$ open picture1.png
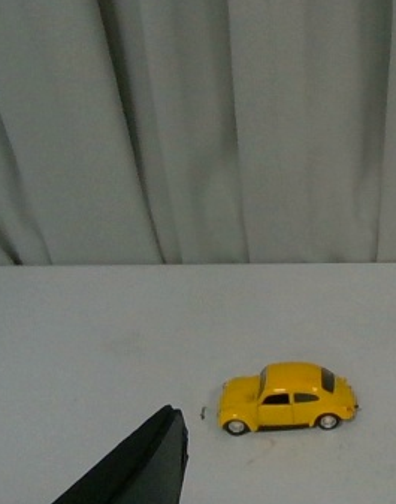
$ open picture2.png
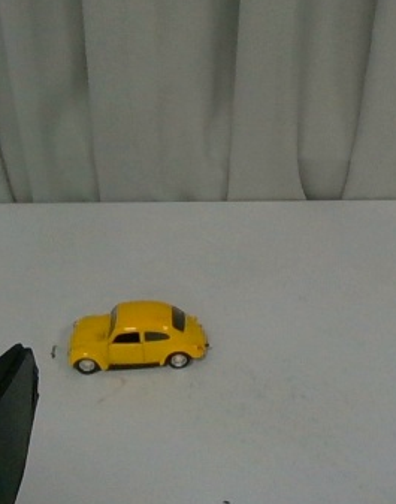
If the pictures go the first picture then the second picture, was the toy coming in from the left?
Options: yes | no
no

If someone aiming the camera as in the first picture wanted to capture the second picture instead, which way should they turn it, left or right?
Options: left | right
right

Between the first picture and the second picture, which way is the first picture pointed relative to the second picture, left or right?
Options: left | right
left

